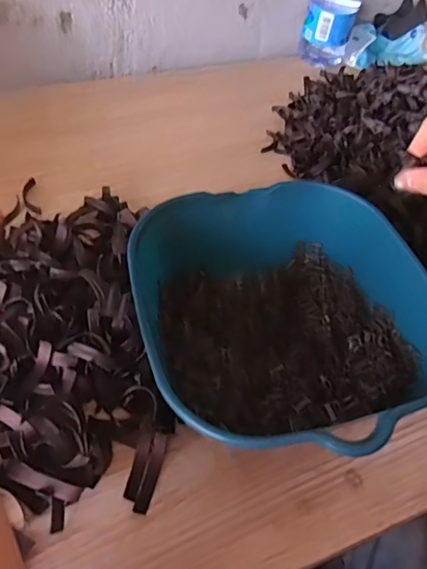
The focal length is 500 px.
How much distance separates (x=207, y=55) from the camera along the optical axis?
71.1cm

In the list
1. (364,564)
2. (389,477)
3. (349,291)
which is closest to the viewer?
(389,477)

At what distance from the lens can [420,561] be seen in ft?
1.630

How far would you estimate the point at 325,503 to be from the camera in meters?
0.350

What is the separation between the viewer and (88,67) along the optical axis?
0.664 m

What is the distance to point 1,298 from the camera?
40.4 centimetres

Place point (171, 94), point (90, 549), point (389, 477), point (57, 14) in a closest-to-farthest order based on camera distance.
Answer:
point (90, 549) → point (389, 477) → point (57, 14) → point (171, 94)

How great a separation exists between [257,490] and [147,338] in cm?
13.1

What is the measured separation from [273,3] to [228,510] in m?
0.662

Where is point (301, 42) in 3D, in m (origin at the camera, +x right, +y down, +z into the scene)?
(0.132, -0.364, 0.741)

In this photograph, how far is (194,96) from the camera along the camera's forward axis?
0.696m

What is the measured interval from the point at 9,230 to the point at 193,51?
397mm

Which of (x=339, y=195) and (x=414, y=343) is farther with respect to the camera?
(x=339, y=195)

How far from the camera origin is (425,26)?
769 mm

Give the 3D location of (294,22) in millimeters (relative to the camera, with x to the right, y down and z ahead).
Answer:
(120, -387, 728)

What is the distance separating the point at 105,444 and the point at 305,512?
143 millimetres

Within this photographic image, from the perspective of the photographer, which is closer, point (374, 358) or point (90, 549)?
point (90, 549)

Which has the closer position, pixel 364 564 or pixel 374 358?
pixel 374 358

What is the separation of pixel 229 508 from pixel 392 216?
0.304 meters

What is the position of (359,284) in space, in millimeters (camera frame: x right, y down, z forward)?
(125, 0, 429)

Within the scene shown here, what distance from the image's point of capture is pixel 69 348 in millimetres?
374

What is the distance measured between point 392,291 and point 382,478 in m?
0.139

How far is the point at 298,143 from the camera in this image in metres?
0.592
